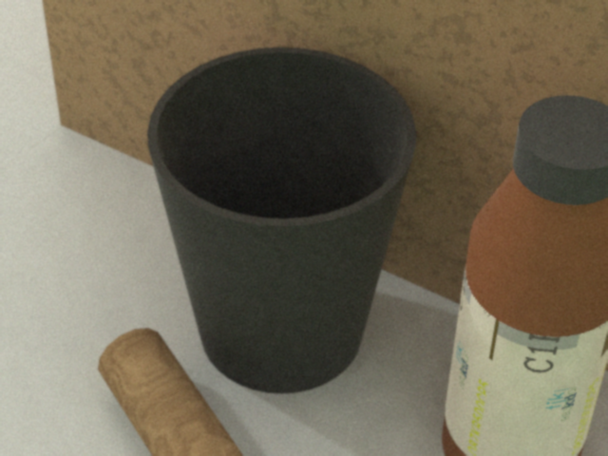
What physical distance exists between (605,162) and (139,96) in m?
0.233

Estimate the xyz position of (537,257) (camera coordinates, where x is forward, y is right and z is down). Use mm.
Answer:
(378, 64, 8)

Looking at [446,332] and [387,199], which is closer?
[387,199]

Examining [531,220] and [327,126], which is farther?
[327,126]

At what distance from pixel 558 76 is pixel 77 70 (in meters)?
0.214

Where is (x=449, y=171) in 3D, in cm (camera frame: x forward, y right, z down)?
(47.2, 5.0, -1.9)

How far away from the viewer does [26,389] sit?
48.3cm

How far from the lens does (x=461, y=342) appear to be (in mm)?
423

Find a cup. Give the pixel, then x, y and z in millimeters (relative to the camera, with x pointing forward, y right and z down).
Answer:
(281, 164), at (490, -8, -23)

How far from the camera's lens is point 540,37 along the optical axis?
1.363 ft

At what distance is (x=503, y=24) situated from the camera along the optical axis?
42.0 centimetres

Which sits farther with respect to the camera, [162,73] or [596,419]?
[162,73]

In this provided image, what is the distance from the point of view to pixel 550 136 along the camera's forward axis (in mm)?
367

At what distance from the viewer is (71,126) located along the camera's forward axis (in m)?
0.577

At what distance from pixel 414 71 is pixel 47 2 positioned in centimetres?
16.3

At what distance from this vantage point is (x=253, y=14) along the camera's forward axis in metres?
0.476

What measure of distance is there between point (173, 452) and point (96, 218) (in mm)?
135

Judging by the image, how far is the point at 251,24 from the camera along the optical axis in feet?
1.575
